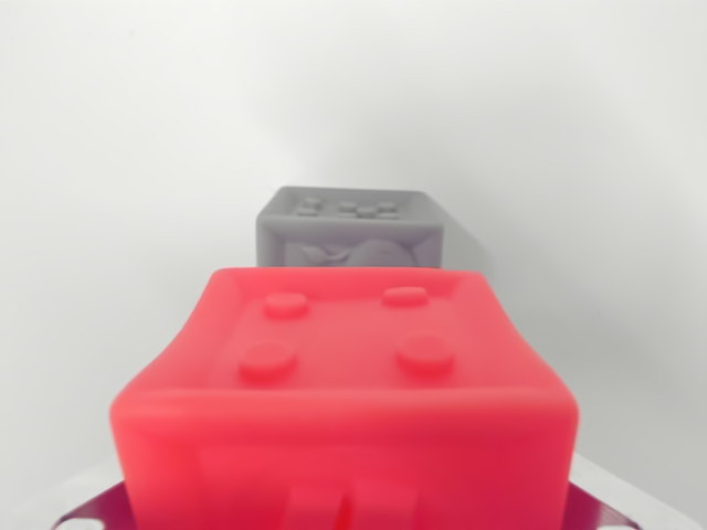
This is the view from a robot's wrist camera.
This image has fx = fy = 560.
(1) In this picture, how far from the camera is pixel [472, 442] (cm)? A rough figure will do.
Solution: 7 cm
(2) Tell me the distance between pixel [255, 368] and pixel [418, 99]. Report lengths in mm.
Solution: 151 mm
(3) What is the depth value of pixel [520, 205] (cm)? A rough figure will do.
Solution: 21 cm
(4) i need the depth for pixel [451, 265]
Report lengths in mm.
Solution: 216 mm
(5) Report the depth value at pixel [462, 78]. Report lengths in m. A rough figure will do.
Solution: 0.20 m
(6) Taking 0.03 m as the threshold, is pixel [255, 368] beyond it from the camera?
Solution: yes
